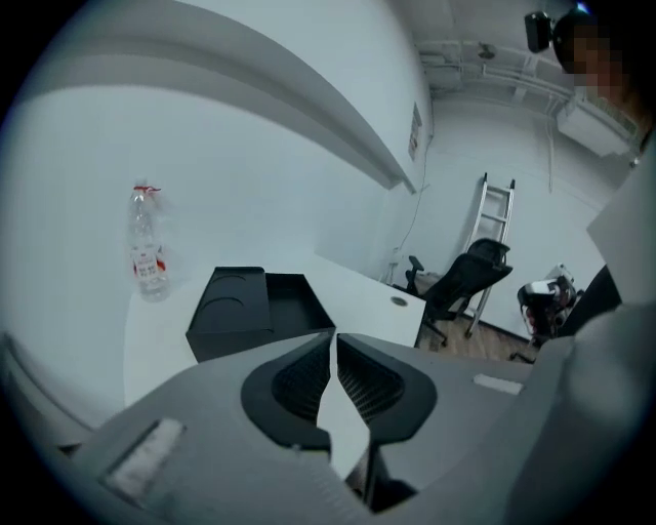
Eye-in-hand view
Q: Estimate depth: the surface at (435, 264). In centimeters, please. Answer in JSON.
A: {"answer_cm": 174}
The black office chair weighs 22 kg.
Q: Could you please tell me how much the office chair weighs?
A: The office chair weighs 22 kg.
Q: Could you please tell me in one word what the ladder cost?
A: Unknown
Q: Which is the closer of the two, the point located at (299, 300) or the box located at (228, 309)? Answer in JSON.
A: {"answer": "box"}
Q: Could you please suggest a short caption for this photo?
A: A gripper at work in a white room
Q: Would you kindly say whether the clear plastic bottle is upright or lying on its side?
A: The bottle is upright.
